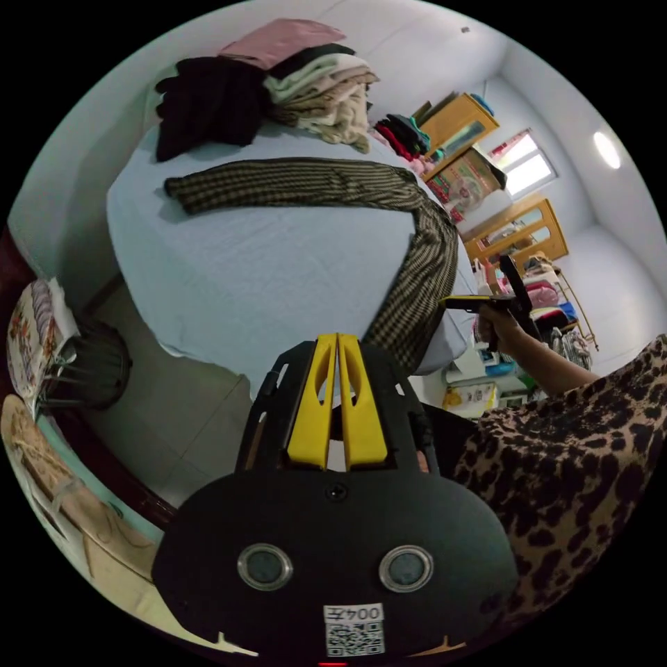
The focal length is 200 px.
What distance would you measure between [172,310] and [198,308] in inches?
1.21

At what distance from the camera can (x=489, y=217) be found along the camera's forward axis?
2264 millimetres

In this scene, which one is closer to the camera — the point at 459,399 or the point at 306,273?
the point at 306,273

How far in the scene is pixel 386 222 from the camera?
429 millimetres

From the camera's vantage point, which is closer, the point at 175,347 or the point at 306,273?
the point at 175,347

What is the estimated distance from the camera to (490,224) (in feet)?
7.37

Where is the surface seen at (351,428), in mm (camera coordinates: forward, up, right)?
(69, -34, 6)

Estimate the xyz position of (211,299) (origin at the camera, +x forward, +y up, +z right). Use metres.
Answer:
(0.192, 0.045, -0.139)

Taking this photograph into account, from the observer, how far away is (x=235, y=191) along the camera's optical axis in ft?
0.75

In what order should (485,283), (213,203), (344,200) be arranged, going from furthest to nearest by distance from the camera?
(485,283) → (344,200) → (213,203)

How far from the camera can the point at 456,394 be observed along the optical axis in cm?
158.8

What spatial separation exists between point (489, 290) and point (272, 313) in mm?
2621

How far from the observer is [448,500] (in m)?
0.04

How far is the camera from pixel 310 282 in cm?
26.5

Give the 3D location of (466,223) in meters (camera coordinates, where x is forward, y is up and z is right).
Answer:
(2.509, 1.939, 2.201)

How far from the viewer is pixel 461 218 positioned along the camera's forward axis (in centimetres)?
217.5

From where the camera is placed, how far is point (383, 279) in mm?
354

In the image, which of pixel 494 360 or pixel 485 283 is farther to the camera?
pixel 485 283

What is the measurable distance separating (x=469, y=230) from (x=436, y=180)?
122.8 centimetres

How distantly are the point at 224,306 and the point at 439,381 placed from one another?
1868mm

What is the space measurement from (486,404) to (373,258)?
5.533 ft

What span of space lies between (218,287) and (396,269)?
335 millimetres

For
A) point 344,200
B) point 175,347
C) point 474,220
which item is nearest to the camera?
point 175,347
